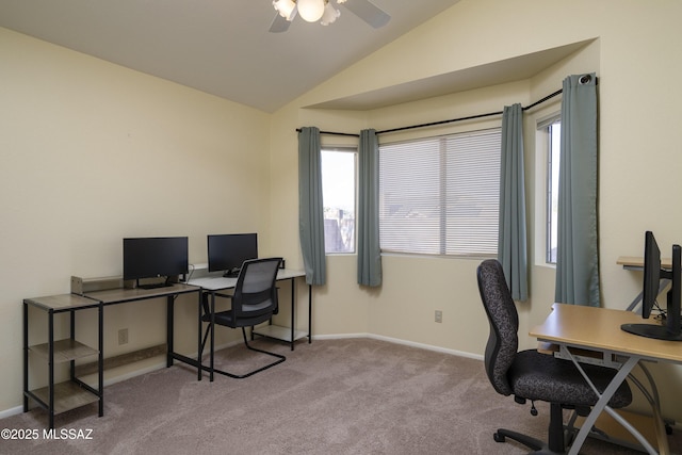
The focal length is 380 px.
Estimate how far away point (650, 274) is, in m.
1.686
